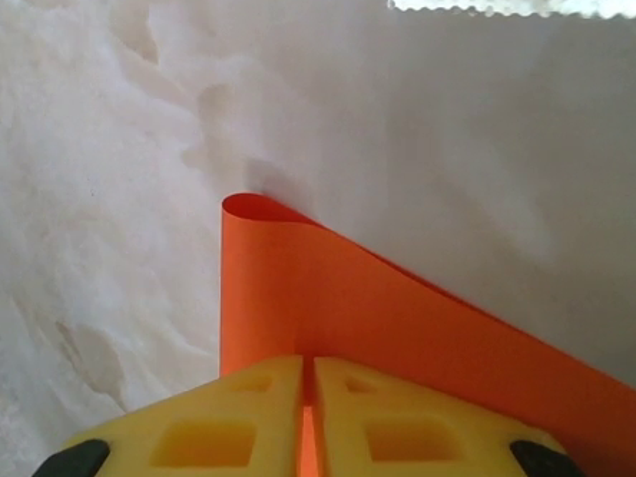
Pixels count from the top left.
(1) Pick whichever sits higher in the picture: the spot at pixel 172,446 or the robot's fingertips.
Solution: The robot's fingertips are higher in the picture.
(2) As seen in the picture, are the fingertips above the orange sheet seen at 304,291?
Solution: No.
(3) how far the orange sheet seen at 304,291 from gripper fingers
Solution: I'd put it at 1.7 cm.
